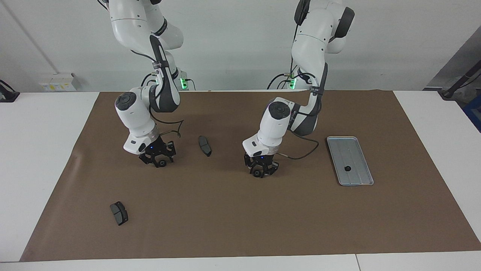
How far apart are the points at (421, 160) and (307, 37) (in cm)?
77.3
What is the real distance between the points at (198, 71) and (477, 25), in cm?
211.3
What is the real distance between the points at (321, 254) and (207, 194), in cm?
45.6
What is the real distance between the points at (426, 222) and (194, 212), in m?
0.87
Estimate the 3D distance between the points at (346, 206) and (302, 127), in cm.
37.8
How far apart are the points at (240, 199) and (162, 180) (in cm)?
32.3
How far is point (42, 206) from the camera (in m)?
0.86
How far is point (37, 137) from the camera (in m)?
1.04
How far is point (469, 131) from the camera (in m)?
1.12
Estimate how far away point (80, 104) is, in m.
1.17
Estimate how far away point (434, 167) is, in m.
1.00
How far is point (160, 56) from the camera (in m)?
0.77
